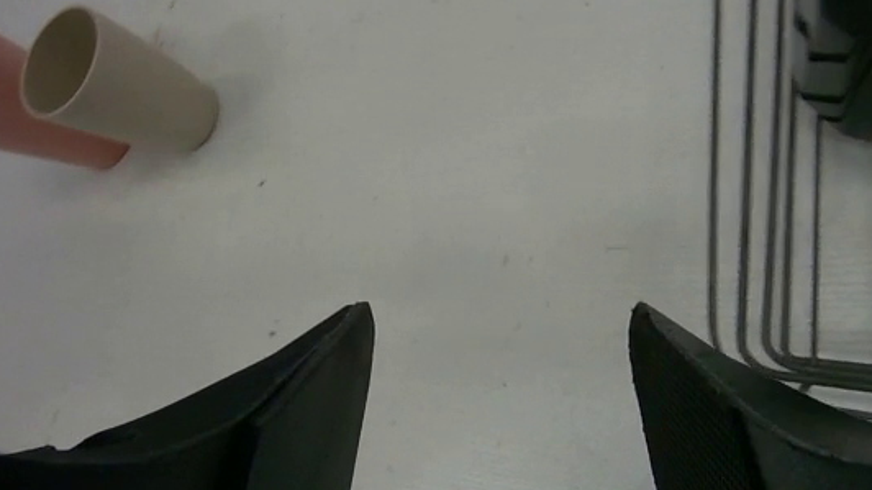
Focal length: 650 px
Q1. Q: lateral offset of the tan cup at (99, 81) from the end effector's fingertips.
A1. Just about 24.8 centimetres left.

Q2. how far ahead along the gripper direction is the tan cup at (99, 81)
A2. Approximately 24.0 centimetres.

